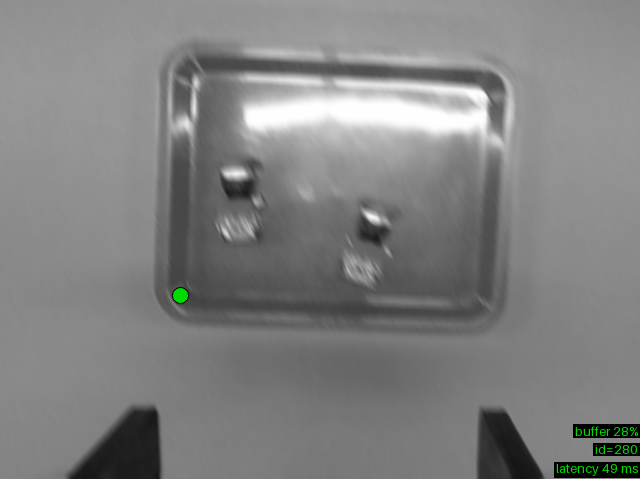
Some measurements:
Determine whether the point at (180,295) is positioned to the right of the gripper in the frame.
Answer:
no
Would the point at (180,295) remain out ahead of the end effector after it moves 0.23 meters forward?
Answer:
yes
